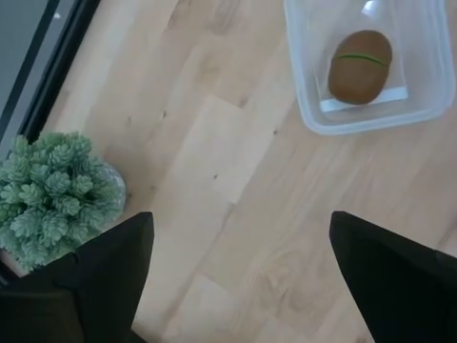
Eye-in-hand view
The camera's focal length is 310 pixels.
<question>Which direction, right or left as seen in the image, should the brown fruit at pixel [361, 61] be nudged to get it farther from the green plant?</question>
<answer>right</answer>
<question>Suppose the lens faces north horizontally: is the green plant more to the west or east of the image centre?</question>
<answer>west</answer>
